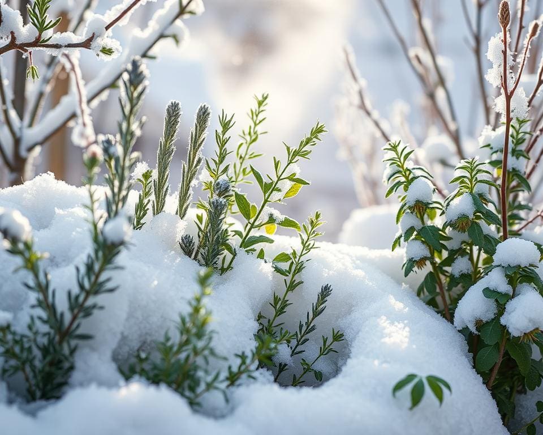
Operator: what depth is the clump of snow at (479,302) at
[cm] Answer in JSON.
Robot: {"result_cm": 75}
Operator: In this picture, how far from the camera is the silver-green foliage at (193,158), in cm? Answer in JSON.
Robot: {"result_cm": 78}
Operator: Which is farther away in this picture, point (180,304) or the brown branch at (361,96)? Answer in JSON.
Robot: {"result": "brown branch at (361,96)"}
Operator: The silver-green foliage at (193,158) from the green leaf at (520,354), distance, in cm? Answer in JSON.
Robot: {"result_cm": 42}
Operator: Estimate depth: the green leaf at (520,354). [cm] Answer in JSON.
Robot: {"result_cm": 74}
